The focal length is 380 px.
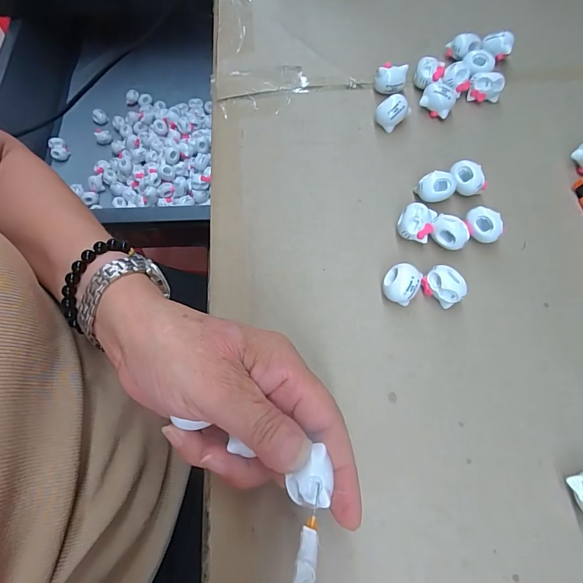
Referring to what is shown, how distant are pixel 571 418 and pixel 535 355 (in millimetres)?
39

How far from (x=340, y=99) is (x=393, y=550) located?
32.0cm

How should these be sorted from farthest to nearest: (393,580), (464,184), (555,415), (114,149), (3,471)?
1. (114,149)
2. (464,184)
3. (555,415)
4. (393,580)
5. (3,471)

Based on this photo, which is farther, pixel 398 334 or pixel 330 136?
pixel 330 136

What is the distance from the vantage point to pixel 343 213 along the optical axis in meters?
0.28

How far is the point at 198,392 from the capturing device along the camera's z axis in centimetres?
17.3

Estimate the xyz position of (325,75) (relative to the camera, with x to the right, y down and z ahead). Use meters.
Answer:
(0.030, -0.190, 0.322)

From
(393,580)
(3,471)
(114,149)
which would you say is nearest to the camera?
(3,471)

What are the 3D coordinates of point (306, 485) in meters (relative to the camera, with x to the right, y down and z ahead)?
(0.006, 0.084, 0.176)

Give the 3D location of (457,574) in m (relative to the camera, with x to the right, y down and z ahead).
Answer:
(0.086, 0.147, 0.219)

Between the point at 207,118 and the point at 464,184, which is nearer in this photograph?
the point at 464,184

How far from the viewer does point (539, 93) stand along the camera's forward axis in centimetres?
32.7

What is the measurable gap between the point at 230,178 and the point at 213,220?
0.124ft

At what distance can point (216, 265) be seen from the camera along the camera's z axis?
0.919 ft

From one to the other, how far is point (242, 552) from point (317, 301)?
153 millimetres

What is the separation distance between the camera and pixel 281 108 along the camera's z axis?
12.52 inches

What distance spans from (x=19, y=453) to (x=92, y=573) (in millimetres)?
113

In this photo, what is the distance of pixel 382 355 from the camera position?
25.5cm

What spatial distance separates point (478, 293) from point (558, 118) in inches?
7.22

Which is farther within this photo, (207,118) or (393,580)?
(207,118)

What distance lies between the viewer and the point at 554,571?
222 mm

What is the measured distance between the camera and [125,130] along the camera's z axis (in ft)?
1.95

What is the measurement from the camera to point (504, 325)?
0.26 meters
